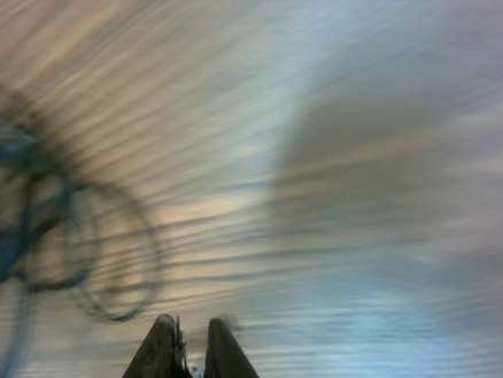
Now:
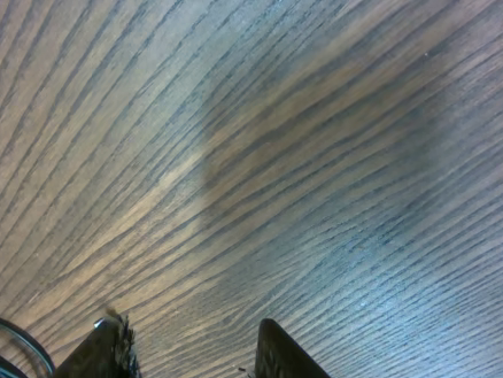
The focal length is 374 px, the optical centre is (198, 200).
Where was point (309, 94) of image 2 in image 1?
out of view
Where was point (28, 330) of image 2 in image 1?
[159, 229]
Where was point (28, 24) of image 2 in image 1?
out of view
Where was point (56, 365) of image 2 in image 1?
[169, 280]
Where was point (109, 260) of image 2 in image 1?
[315, 186]
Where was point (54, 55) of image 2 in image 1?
out of view
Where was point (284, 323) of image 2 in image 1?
[488, 331]
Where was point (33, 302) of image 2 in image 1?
[186, 201]
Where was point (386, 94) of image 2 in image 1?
out of view
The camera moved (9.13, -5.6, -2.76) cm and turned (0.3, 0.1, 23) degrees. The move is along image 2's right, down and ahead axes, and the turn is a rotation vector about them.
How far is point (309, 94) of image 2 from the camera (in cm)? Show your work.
Same point in image 1: out of view, so can't triangulate
Depth by eye ~ 14.3 cm
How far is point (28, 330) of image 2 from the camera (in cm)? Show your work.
Same point in image 1: (159, 229)
Lens distortion: small
Without the rotation = (159, 229) rotated by (-0.3, -0.1, -23) degrees = (173, 244)
Parallax in x = 173 - 28 = 145 px
Pixels from centre = 173 - 198 = -25 px
Depth = (focal length * move right - pixels from centre * move ahead) / parallax = (374 * 9.13 - (-25) * (-2.76)) / 145 = (3414.62 - 69) / 145 = 3345.62 / 145 = 23.1 cm
